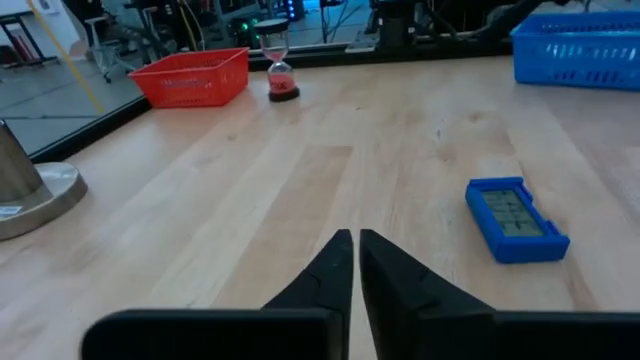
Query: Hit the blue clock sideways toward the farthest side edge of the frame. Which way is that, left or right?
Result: Left
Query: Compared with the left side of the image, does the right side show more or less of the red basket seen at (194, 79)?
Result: Less
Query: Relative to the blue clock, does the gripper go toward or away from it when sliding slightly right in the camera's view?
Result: Toward
